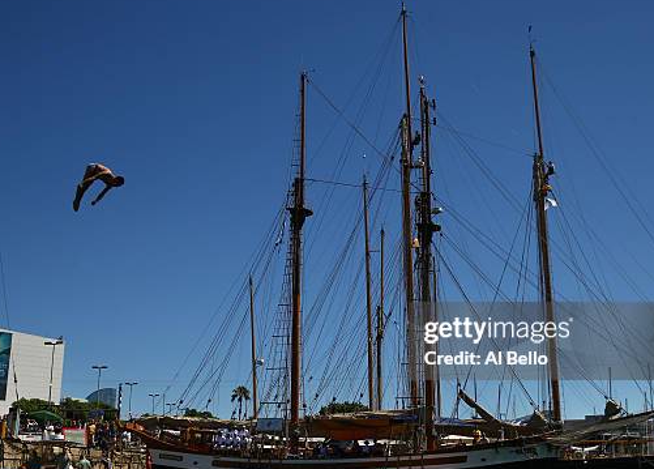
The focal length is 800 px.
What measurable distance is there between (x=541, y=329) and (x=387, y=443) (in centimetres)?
1204

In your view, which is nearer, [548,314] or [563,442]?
[563,442]

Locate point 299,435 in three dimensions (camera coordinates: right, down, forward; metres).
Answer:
(-1.69, 12.42, 49.11)

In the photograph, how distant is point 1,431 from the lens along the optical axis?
149 feet

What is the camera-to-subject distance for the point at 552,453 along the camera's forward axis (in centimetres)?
4316

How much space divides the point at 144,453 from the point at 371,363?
61.7ft

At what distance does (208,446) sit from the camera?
49.0 m

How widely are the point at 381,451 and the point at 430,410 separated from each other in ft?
11.9

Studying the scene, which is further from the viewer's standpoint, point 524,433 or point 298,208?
point 298,208

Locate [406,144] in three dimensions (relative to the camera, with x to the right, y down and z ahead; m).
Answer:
(5.33, -6.02, 53.37)

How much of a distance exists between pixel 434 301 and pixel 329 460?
11.8 meters

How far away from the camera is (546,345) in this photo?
48.8m

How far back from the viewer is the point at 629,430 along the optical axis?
167 ft

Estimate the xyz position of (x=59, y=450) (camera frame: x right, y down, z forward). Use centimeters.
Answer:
(-1733, 1395, 5169)

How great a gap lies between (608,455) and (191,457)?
24762mm

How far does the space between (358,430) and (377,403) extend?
17.1m

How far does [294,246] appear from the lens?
54.3 m

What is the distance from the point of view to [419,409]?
46.1 m

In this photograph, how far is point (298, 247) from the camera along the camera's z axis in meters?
54.2

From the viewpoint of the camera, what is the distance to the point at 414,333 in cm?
4777

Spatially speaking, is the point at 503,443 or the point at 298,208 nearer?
the point at 503,443
